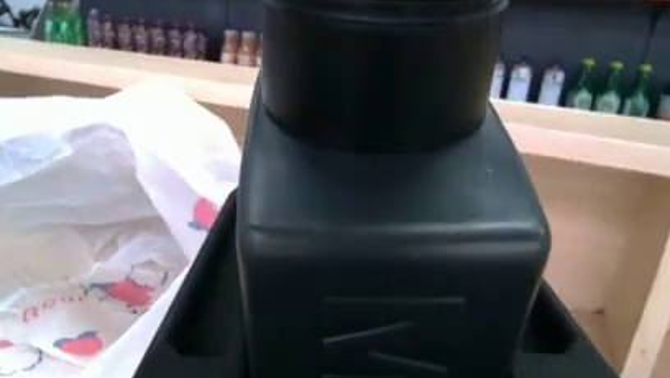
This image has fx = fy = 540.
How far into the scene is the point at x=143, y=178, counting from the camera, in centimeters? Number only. 41.7
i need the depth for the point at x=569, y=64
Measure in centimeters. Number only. 176.4
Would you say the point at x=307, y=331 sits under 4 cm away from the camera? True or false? False
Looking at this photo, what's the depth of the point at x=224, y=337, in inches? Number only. 3.2
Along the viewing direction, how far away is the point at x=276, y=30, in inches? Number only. 2.5
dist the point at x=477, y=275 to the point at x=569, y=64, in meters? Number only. 1.896
